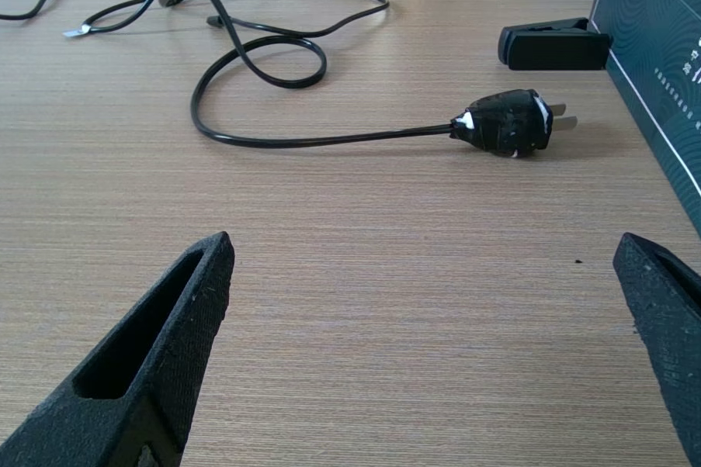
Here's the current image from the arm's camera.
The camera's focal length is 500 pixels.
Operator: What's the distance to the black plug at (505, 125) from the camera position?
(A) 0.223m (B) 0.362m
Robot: A
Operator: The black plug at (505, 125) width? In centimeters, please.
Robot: 3.0cm
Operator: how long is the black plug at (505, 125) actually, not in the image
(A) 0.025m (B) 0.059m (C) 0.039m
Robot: B
